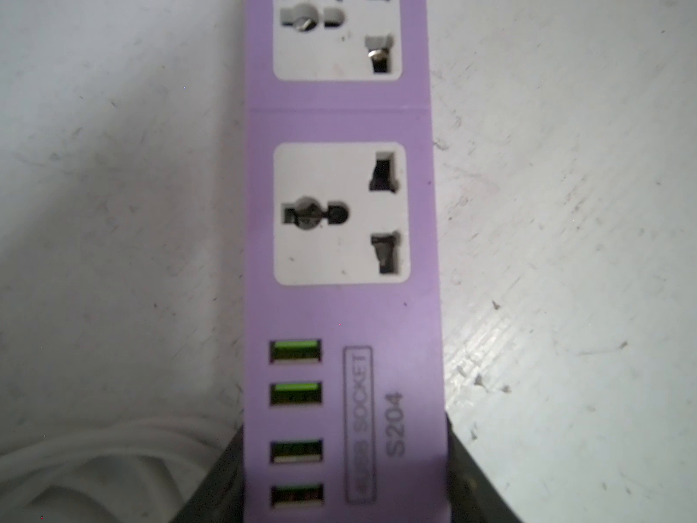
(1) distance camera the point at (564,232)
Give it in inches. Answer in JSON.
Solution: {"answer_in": 4.2}
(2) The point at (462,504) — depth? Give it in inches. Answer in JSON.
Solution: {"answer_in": 2.6}
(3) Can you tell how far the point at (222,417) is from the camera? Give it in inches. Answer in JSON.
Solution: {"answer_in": 4.0}
